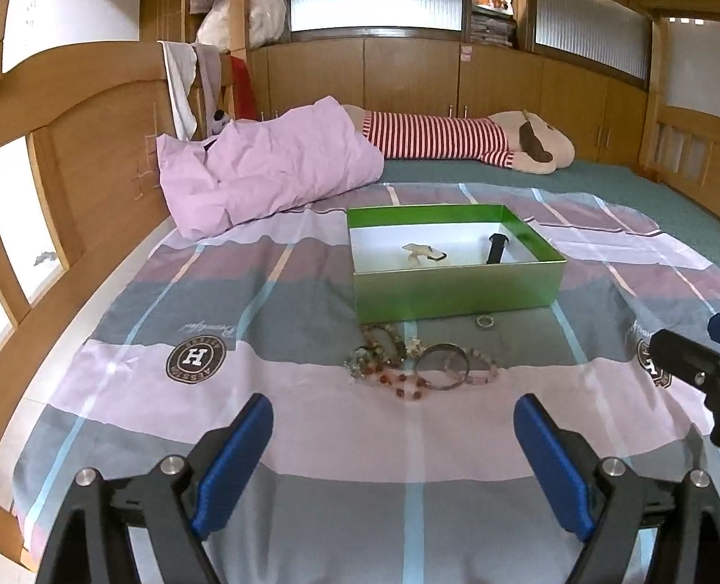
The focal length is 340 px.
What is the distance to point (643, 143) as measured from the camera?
3.843 ft

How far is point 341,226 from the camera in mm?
646

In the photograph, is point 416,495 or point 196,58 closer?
point 416,495

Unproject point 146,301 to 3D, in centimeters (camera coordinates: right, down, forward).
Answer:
(-34.8, 1.2, 47.3)

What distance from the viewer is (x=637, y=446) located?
0.739ft

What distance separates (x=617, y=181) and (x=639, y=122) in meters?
0.594

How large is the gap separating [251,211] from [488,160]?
821 millimetres

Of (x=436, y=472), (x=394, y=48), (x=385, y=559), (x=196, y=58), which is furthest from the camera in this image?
(x=394, y=48)

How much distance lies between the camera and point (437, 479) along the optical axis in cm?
24.4

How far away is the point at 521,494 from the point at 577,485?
0.211m

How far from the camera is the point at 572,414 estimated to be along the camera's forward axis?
275 millimetres

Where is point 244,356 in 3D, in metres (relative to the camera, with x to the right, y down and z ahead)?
(-0.126, 0.068, 0.349)

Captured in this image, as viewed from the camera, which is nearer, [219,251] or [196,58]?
[219,251]

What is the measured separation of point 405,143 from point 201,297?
878mm

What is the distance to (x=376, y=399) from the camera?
319 mm

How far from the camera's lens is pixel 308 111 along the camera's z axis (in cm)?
82.6

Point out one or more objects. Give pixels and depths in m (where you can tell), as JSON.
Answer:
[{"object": "green box", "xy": [455, 284], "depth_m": 0.381}, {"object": "bangle", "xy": [443, 364]}, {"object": "bead bracelets", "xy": [386, 359]}, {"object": "plush toy", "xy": [524, 142], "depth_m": 0.998}, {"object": "plaid bedsheet", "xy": [337, 450], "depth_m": 0.274}, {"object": "pink quilt", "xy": [270, 170], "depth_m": 0.692}]

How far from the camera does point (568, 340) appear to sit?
1.187 ft
